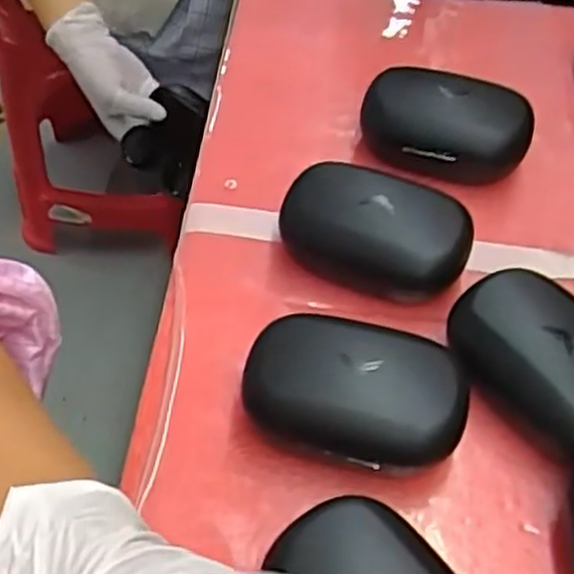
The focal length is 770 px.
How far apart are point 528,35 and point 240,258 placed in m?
0.253

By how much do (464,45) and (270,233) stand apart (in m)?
0.218

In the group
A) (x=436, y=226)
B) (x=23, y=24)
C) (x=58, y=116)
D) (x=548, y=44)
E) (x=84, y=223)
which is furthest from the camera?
(x=58, y=116)

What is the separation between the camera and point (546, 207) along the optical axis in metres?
0.402

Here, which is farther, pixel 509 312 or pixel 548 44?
pixel 548 44

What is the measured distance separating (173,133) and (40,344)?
45.7 cm

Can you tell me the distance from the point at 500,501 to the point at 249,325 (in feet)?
0.434

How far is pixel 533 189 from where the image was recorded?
0.410m

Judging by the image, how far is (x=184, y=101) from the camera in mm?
722

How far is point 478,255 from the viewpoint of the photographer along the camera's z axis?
14.80 inches

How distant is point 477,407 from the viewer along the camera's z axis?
30.9cm

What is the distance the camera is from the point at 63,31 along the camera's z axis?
2.448ft

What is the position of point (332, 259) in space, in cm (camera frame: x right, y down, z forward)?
(2.1, -1.3, 35.1)

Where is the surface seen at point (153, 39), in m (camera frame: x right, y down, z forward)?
(-0.169, -0.314, 0.997)

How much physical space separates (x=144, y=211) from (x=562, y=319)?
43.05 inches

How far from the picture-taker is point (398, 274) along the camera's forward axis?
1.123 ft

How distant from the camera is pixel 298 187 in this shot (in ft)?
1.210

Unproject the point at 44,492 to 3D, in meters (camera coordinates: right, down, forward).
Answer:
(-0.059, 0.050, 0.188)

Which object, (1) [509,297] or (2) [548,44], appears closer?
(1) [509,297]

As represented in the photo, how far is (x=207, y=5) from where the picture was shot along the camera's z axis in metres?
0.983

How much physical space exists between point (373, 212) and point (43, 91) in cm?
99.5

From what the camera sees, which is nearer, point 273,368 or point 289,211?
point 273,368

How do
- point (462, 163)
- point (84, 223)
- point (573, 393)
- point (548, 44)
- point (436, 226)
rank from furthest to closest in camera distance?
point (84, 223)
point (548, 44)
point (462, 163)
point (436, 226)
point (573, 393)
